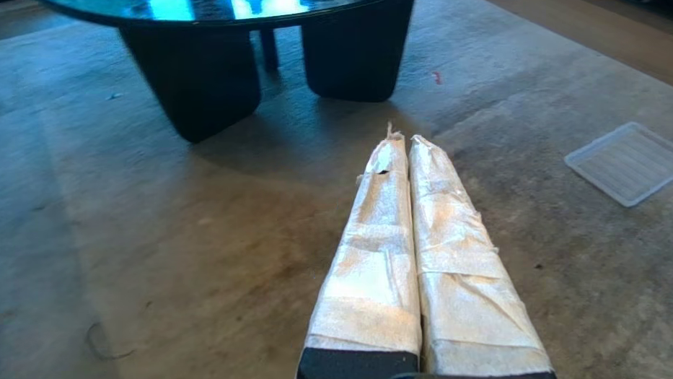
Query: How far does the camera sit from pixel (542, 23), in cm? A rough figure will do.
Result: 159 centimetres
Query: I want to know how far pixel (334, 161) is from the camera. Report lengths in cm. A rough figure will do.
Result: 112 centimetres
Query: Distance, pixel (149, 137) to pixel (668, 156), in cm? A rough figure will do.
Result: 128 centimetres
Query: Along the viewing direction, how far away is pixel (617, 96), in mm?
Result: 1253 millimetres
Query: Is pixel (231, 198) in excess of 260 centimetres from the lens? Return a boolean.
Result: False
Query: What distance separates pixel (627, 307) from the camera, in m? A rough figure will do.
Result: 0.81 metres
